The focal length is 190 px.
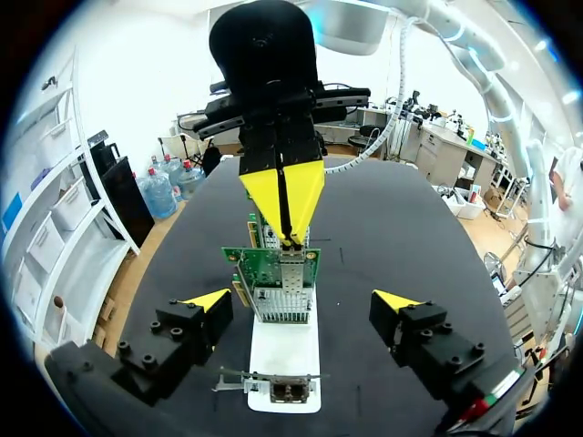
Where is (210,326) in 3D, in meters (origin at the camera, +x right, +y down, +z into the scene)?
(-0.042, 0.049, 0.074)

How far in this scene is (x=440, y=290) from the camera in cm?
24.3

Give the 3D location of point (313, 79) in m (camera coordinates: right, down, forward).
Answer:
(0.010, -0.109, 0.116)

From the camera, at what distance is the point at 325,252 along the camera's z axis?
0.311 metres

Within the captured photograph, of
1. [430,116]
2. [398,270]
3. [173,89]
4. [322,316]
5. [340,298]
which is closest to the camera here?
[322,316]

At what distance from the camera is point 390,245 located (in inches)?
12.68

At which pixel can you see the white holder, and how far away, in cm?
[284, 361], 17.7 cm

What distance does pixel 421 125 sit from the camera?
154.6 cm

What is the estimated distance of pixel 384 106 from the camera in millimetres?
2034

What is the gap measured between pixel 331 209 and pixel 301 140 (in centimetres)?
29.8

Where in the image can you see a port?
[290,390]

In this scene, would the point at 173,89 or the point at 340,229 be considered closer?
the point at 340,229

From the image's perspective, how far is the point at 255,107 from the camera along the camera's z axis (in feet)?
0.376

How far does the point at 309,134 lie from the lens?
0.349 feet

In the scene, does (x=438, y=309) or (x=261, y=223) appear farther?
(x=261, y=223)

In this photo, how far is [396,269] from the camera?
283mm

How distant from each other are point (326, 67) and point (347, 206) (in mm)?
2664

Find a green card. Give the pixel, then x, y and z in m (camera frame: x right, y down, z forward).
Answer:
[276, 281], at (-0.019, 0.046, 0.142)

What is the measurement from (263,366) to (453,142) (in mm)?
2103

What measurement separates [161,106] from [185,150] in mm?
901
